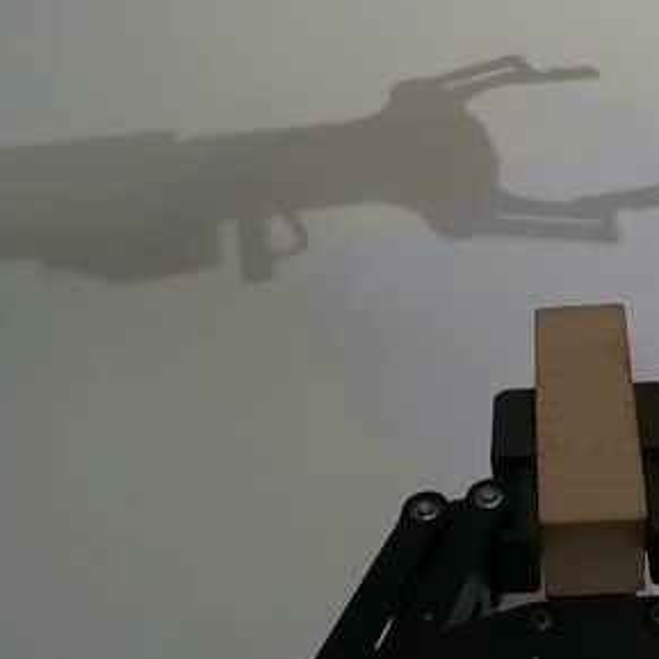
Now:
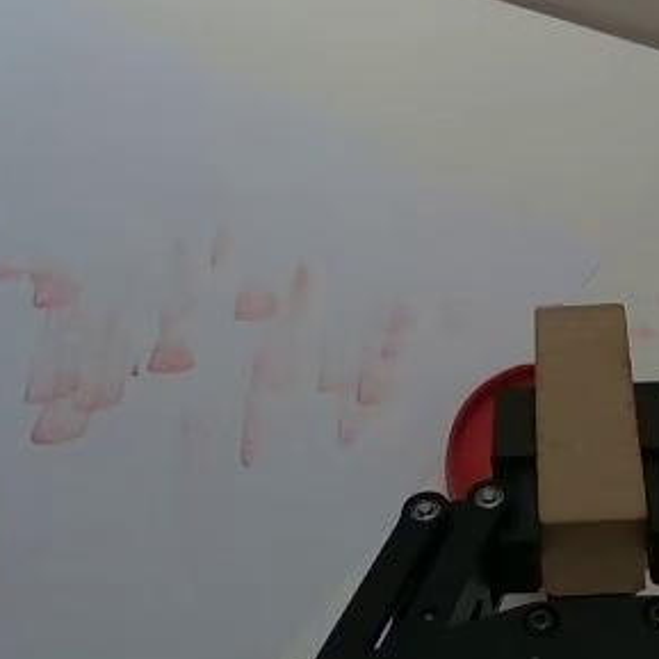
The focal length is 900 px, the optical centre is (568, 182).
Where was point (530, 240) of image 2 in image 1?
out of view
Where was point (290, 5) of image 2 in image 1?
out of view
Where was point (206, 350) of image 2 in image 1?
out of view
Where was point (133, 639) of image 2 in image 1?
out of view
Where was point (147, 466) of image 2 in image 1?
out of view
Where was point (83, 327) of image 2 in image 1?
out of view
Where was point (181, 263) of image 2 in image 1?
out of view
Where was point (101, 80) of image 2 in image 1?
out of view
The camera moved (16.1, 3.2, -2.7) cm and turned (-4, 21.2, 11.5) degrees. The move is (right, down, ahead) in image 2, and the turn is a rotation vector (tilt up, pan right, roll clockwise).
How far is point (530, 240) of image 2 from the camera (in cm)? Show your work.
In image 1: out of view, so can't triangulate
Estimated depth ≈ 31.5 cm
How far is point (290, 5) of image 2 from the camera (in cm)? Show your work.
In image 1: out of view, so can't triangulate
Estimated depth ≈ 39.1 cm
